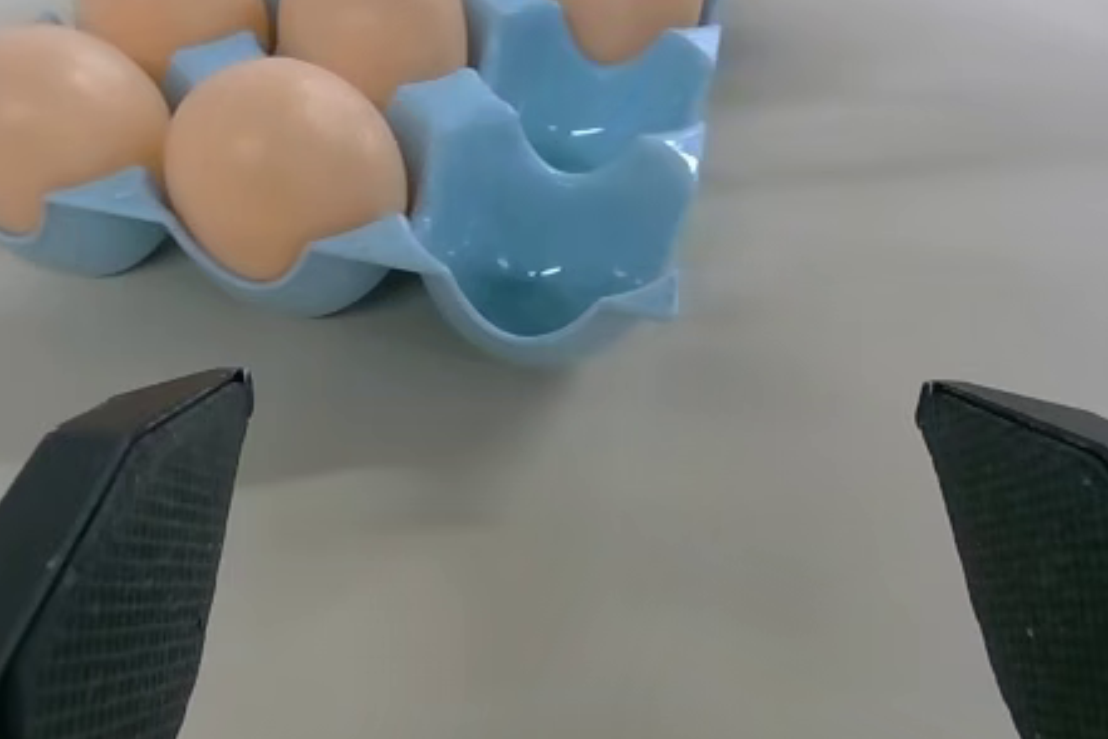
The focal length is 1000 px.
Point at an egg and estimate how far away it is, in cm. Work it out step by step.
Location: (46, 109)
Opposite edges: (6, 28), (75, 185)
Apparent size = sqrt((75 - 6)^2 + (185 - 28)^2) = 171 px
Physical size: about 2.9 cm
Distance from the camera = focal length * physical size / apparent size = 1000 * 2.9 / 171 = 17.0 cm
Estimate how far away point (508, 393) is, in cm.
17.1
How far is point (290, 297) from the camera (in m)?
0.17
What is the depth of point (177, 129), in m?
0.16
